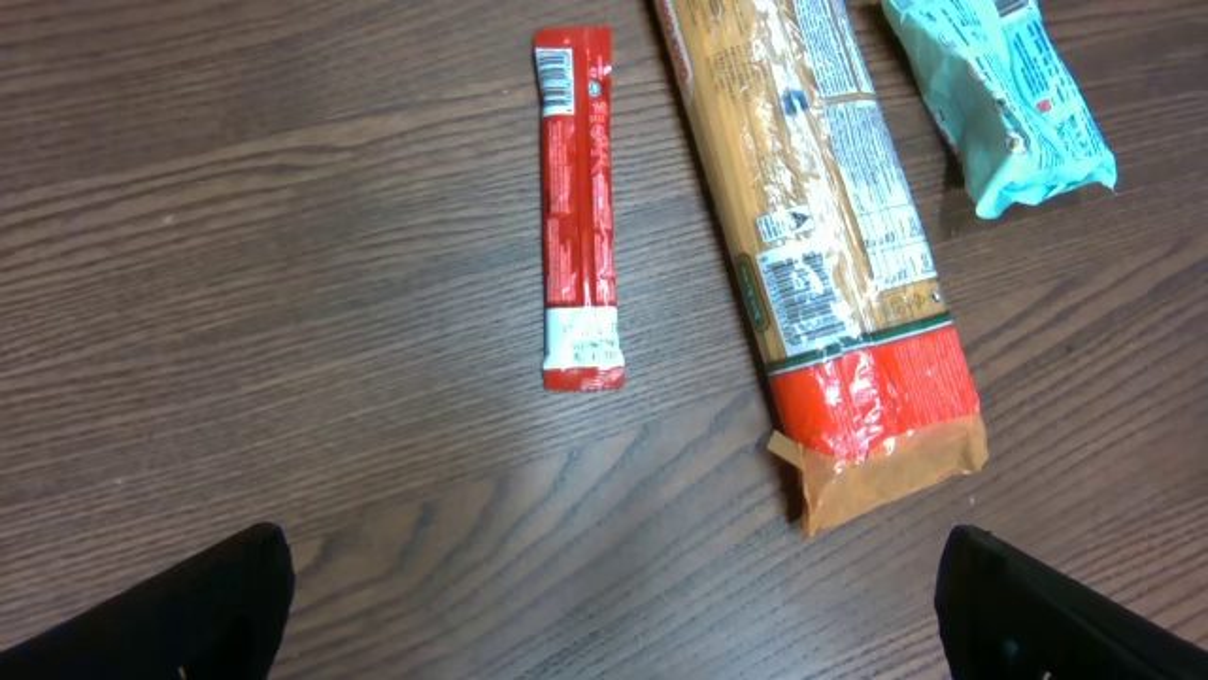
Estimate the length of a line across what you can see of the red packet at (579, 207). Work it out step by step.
True span ≈ 2.8 cm
Opposite edges: (545, 209), (611, 207)
Span in pixels = √((611 − 545)² + (209 − 207)²) = 66 px
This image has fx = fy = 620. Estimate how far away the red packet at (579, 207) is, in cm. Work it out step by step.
Distance = focal length × true span ÷ span in pixels = 620 × 2.8 ÷ 66 = 26.3 cm
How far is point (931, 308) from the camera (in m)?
0.25
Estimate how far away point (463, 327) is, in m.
0.25
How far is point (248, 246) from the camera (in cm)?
24.2
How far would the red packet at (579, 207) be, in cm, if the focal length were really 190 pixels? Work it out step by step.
Distance = focal length × true span ÷ span in pixels = 190 × 2.8 ÷ 66 = 8.1 cm
